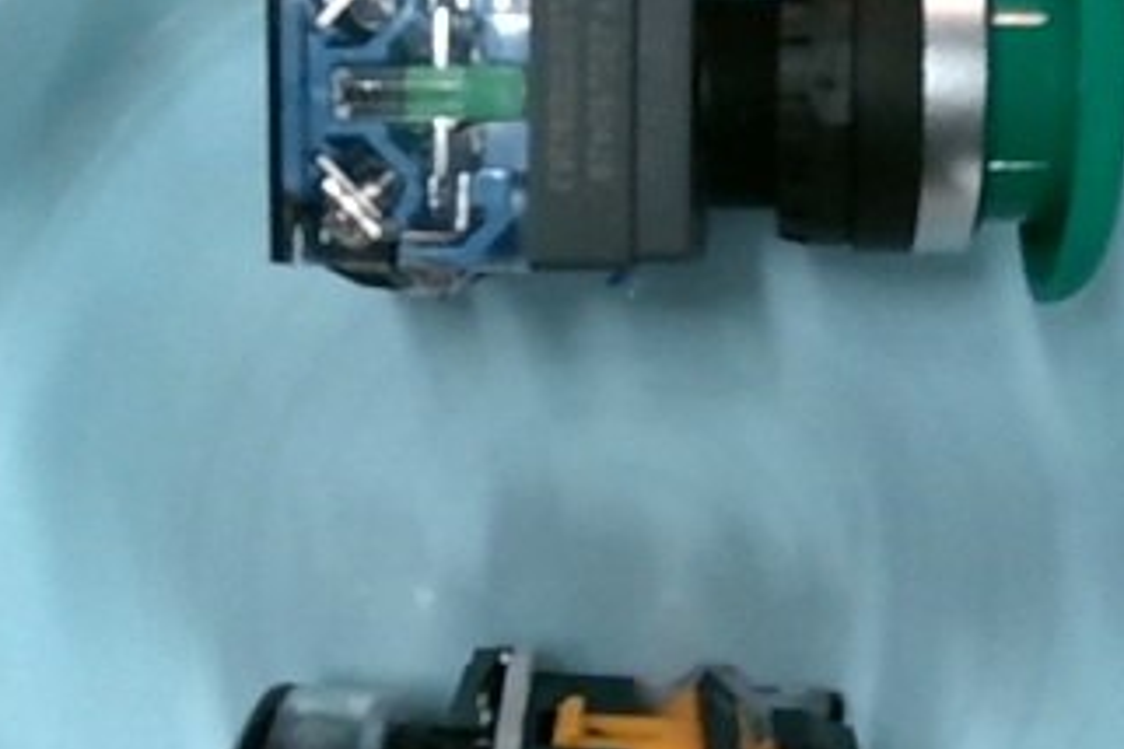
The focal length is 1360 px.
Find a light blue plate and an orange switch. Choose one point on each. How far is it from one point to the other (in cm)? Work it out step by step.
Light blue plate: at (43, 537), depth: about 16.3 cm
Orange switch: at (628, 733), depth: about 14.6 cm
Offset across the image: about 7.3 cm
Depth offset = 16.3 - 14.6 = 1.7 cm
Straight-line distance = sqrt(offset across the image^2 + depth offset^2) = sqrt(7.3^2 + 1.7^2) = 7.5 cm
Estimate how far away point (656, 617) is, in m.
0.161
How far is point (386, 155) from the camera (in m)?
0.126
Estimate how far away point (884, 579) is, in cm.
15.8
